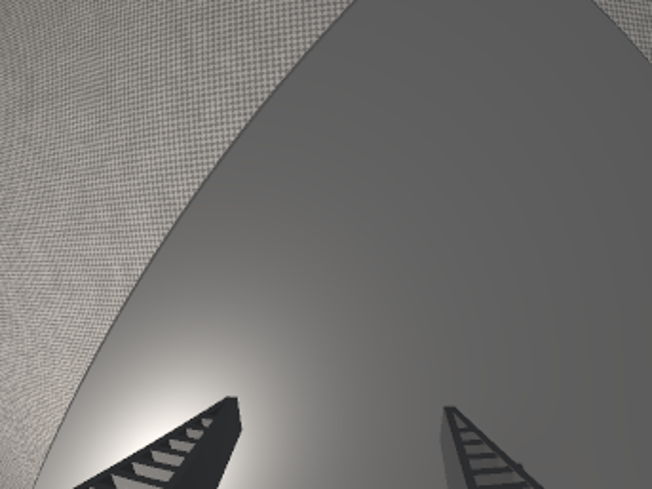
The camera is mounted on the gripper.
Q: Does pixel x=173, y=101 lie farther from the camera than pixel x=462, y=35?
A: yes
Q: Please estimate how far pixel x=173, y=101 lies from pixel x=322, y=132. Use centimetres.
A: 103.9 cm
Q: Distance from camera: which is greater, pixel x=99, y=54 or pixel x=356, y=212?
A: pixel x=99, y=54
Q: What's the distance to pixel x=483, y=261 from the camera position, in centimetres?
A: 14.3 cm
Q: Need depth of pixel x=322, y=132 from the camera. Use centimetres.
A: 14.3 cm
